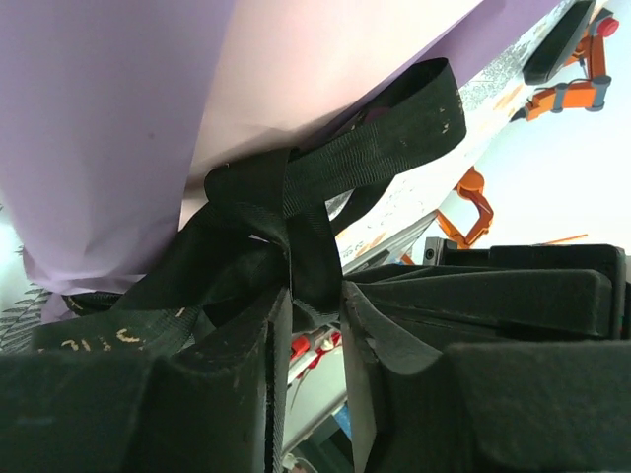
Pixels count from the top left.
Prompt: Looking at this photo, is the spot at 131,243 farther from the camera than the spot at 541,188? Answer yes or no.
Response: no

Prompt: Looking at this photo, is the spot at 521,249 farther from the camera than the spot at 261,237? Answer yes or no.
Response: yes

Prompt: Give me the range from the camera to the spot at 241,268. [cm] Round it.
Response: 13 cm

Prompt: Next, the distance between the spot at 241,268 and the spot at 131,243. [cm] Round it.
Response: 4 cm

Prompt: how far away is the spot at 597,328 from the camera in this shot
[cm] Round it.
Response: 13 cm

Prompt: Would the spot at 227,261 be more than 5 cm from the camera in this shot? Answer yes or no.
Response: yes

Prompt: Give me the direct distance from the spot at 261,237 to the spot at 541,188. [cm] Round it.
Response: 73 cm

